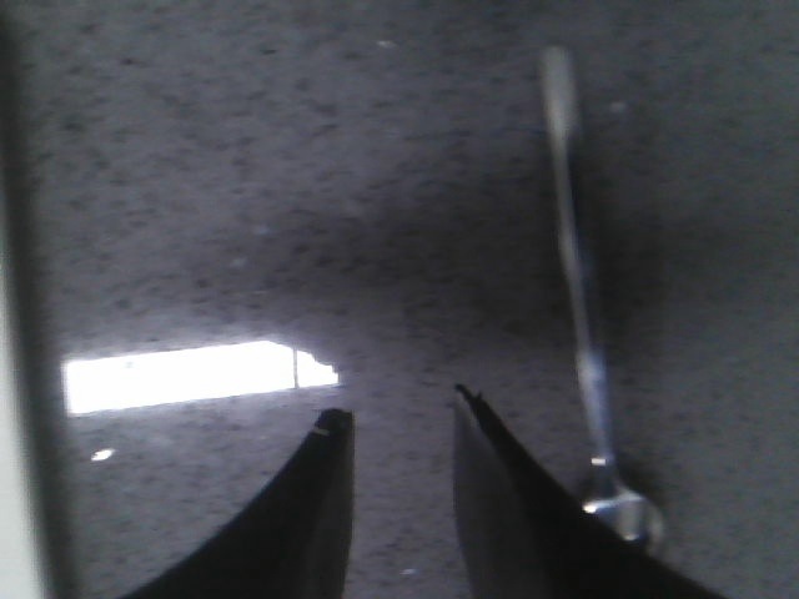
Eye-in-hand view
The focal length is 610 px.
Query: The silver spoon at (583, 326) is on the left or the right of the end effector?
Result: right
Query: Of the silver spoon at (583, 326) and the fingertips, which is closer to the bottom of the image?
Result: the fingertips
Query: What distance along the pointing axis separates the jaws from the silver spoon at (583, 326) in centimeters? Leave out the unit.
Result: 8.6
